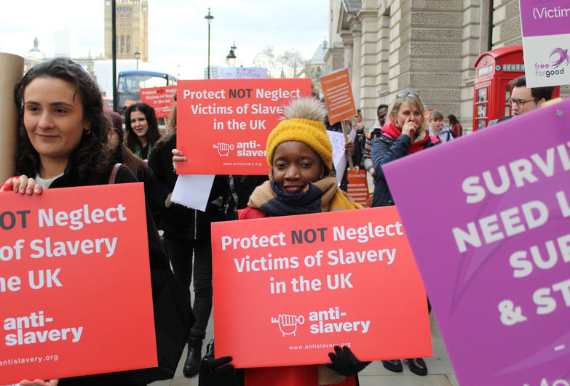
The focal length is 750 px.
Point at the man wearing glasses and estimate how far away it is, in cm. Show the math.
Pixel: (525, 98)
Endpoints: (489, 121), (552, 86)
Apparent size = sqrt((552 - 489)^2 + (121 - 86)^2) = 72 px
Real size ≈ 41.4 cm
Depth = focal length * real size / apparent size = 750 * 41.4 / 72 = 431.2 cm
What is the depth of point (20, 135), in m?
2.615
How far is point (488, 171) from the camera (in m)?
2.167
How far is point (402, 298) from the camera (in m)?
2.588
